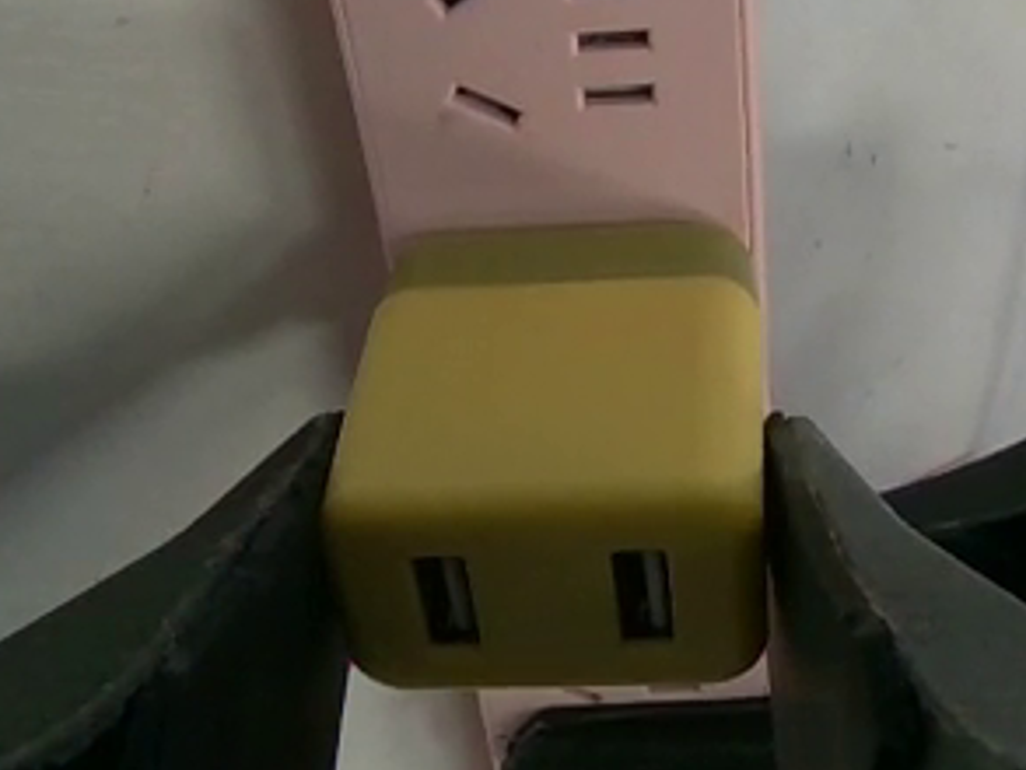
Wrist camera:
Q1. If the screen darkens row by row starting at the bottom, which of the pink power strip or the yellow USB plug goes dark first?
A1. the yellow USB plug

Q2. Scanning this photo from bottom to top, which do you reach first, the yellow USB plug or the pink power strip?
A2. the yellow USB plug

